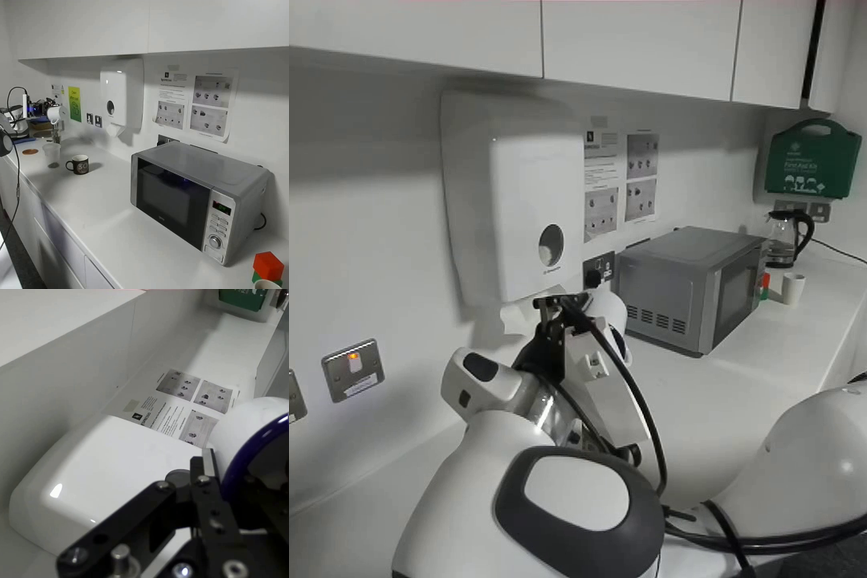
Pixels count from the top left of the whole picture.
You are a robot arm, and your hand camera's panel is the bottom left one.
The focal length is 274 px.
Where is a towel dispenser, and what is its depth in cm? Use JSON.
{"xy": [107, 465], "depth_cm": 44.9}
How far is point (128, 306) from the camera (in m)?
0.655
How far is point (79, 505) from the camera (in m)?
0.394
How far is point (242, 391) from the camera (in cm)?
99.5
